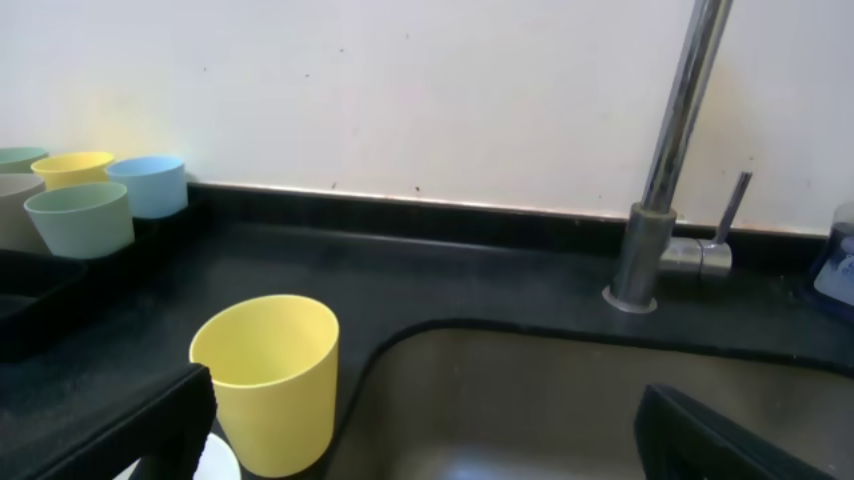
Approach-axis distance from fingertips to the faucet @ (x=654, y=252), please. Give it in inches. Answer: 10.1 in
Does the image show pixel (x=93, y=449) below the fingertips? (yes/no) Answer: yes
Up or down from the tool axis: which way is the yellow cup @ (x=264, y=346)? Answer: down
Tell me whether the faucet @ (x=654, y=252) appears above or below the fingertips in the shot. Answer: above
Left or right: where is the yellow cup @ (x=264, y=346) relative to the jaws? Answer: left
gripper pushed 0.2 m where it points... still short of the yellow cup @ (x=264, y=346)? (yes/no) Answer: no
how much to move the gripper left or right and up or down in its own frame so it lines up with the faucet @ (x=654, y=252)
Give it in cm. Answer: 19.0 cm right / 10.5 cm down
